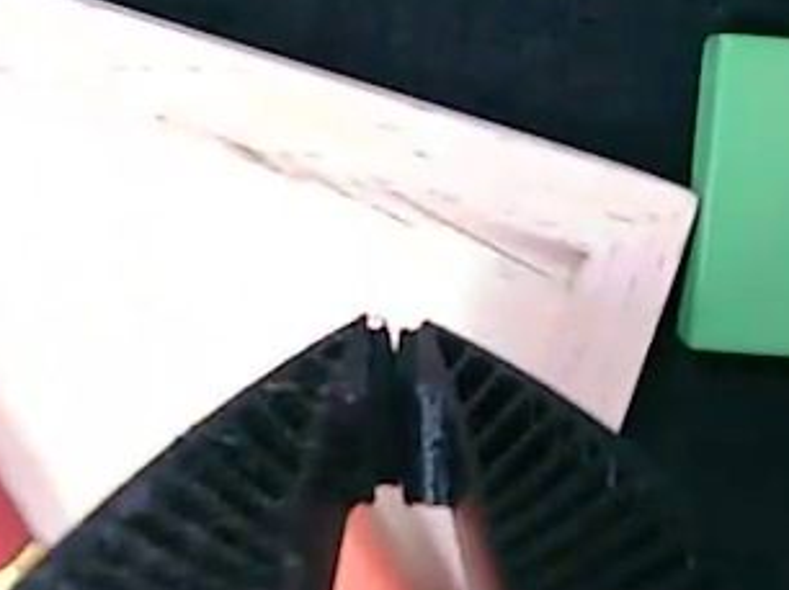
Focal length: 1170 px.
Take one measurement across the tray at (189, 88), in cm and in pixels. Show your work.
Physical size ≈ 6.3 cm
Edge pixels: (31, 528), (186, 32)
Size in the image = √((186 − 31)² + (528 − 32)²) = 520 px
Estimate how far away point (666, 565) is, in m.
0.095
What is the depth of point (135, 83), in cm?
12.8
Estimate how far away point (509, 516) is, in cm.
10.1
